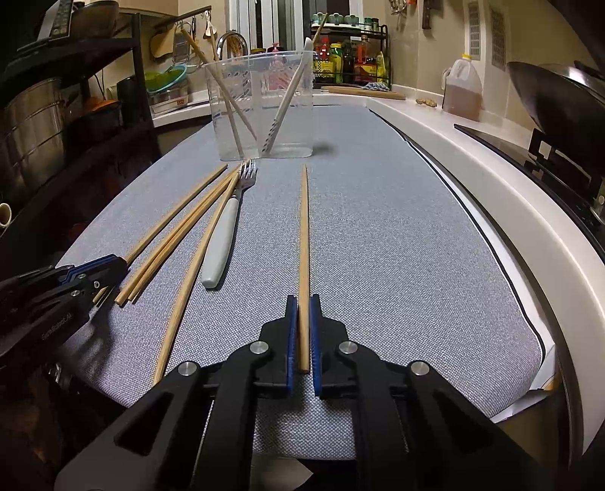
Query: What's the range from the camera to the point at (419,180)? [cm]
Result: 25.1 cm
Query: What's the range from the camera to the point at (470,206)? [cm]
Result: 20.2 cm
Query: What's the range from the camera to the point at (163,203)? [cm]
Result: 23.3 cm
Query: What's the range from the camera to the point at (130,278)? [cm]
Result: 14.8 cm
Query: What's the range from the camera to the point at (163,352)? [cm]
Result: 10.4 cm
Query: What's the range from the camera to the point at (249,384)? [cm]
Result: 6.2 cm
